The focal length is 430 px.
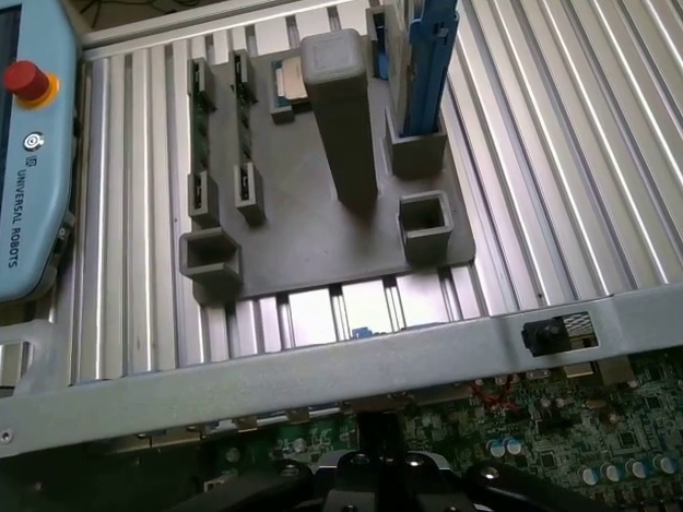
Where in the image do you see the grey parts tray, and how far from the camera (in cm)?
[310, 212], 33.0 cm

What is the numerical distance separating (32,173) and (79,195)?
4.0cm

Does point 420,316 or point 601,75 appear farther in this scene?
point 601,75

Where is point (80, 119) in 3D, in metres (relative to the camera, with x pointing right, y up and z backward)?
(-0.239, 0.125, -0.392)

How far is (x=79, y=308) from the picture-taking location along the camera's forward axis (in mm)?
332

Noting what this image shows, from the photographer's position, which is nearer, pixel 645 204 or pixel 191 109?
pixel 645 204

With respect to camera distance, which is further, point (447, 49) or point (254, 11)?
point (254, 11)

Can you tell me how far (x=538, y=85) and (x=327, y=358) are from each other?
332 mm

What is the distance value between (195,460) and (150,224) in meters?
0.193

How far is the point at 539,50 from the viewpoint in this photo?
0.366 m

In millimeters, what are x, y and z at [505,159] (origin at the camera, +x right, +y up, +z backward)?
(127, 75, -334)

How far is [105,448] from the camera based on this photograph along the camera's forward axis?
0.163 m

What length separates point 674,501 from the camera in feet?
0.740

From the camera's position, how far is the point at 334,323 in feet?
0.997

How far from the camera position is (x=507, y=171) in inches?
13.00

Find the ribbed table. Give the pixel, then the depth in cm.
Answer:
(563, 157), 32.9 cm

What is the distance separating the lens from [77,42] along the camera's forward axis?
15.37 inches

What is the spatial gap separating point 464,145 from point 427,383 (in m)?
0.267

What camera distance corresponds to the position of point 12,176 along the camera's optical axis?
334mm
